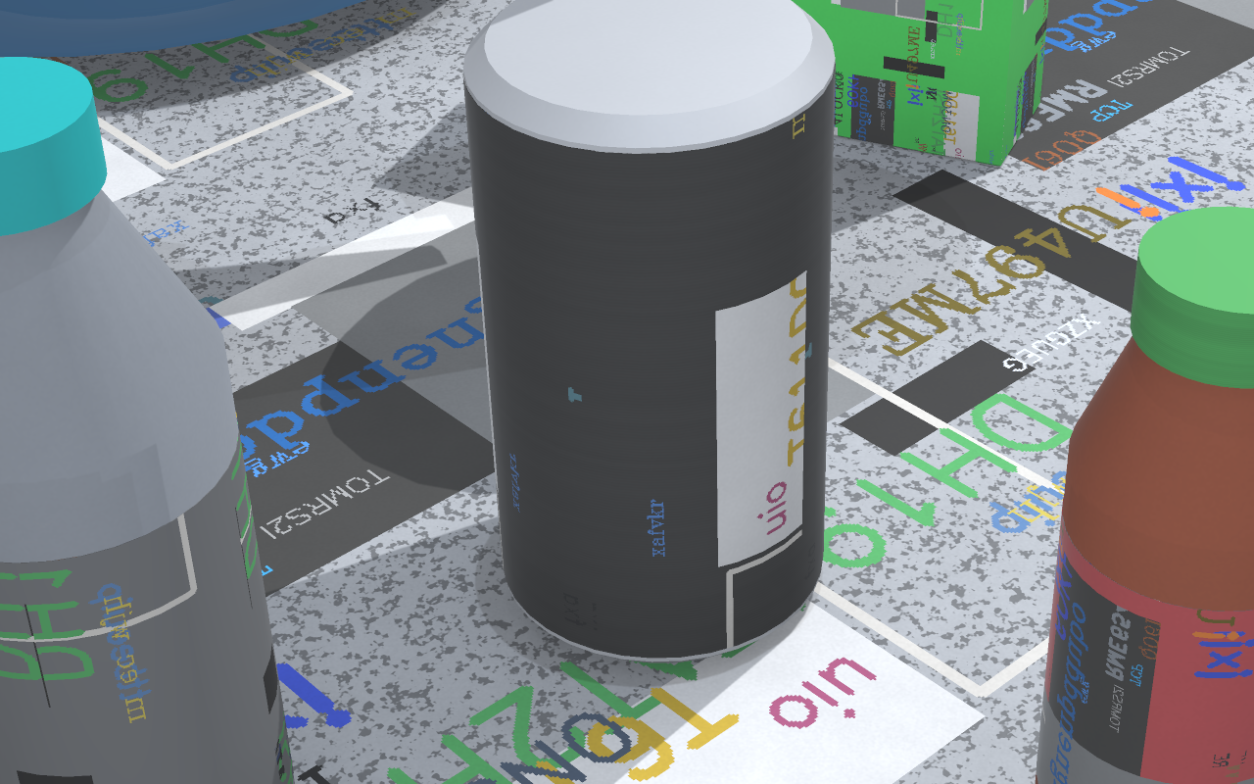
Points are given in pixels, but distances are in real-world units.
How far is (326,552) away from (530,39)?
13.2 cm

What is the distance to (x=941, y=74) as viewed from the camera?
0.598 metres

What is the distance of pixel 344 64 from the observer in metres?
0.666

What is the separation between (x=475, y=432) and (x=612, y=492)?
99 millimetres

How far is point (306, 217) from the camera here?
0.596m

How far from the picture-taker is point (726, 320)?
15.87 inches

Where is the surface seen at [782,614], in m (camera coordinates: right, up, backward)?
(0.031, -0.044, -0.452)

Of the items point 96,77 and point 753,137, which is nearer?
point 753,137

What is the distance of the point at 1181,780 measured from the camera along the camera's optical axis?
37.1cm

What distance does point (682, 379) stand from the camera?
408 millimetres

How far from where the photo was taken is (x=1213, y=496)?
34.1 cm

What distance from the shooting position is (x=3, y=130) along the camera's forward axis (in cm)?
32.1

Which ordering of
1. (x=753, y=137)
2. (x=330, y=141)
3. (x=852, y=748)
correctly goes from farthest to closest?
(x=330, y=141) > (x=852, y=748) > (x=753, y=137)

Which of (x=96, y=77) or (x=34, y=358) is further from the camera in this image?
(x=96, y=77)

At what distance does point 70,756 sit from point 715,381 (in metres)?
0.129

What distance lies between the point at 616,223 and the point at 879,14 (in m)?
0.228

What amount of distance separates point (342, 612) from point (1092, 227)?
22.6cm

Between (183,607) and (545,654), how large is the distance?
11.4cm

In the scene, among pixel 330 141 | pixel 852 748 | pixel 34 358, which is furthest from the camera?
pixel 330 141

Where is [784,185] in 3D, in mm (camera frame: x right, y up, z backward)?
(27, 36, -395)

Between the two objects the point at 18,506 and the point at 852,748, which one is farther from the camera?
the point at 852,748

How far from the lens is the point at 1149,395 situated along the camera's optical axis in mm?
344

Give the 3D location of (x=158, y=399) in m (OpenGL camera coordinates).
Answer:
(-0.069, -0.001, -0.339)
